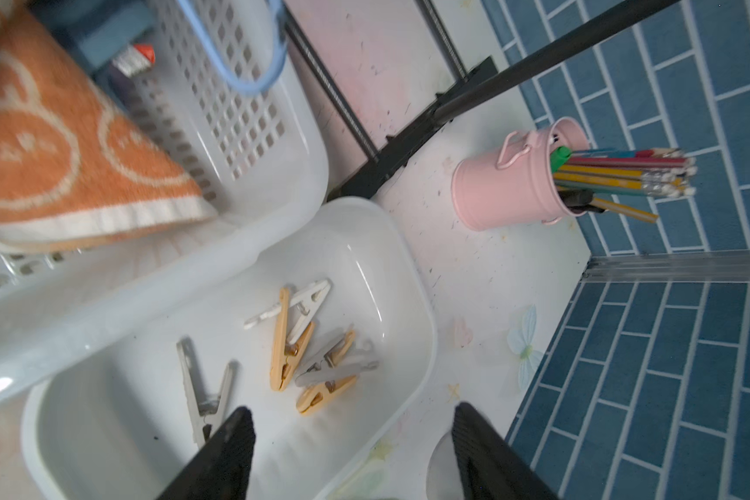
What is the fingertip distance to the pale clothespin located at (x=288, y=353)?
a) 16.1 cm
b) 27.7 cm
a
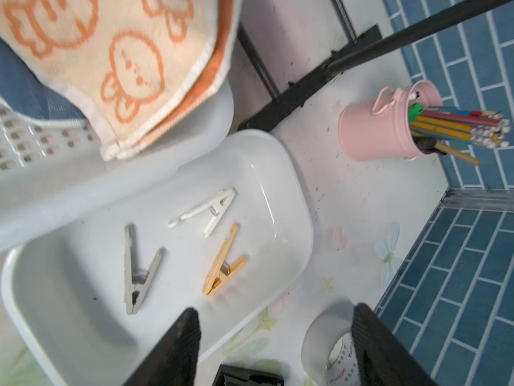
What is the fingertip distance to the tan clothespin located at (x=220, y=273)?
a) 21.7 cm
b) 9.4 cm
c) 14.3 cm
a
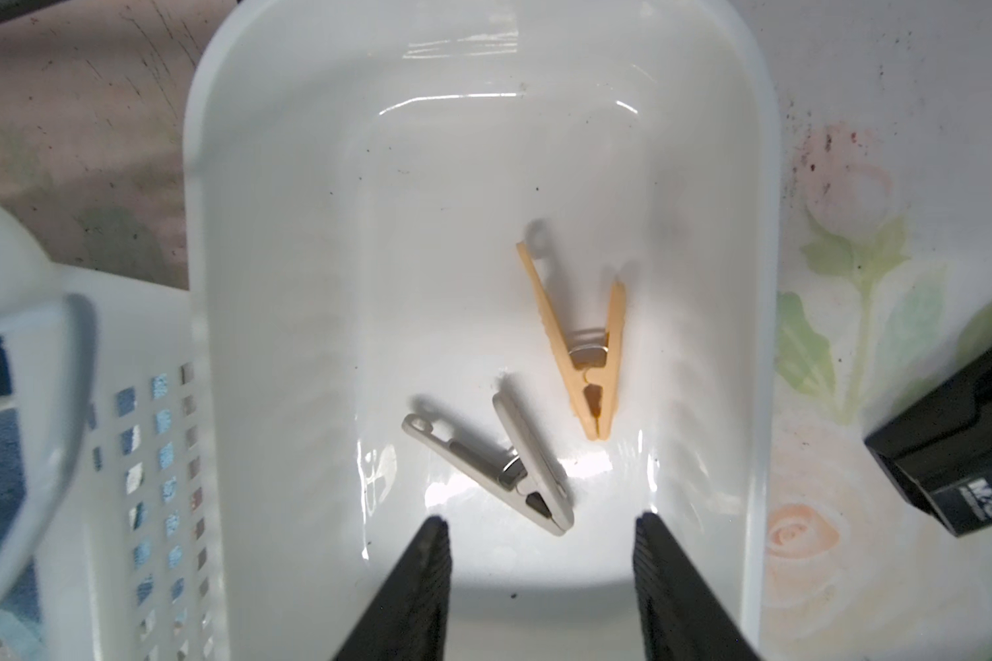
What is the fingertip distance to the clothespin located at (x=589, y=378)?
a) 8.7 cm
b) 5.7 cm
a
